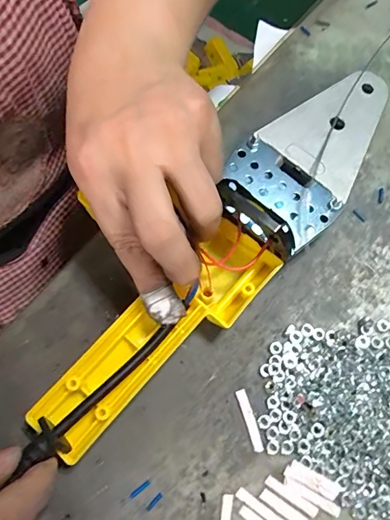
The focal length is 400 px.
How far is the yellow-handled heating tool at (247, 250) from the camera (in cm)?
22.3
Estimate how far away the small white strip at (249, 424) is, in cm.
21.5
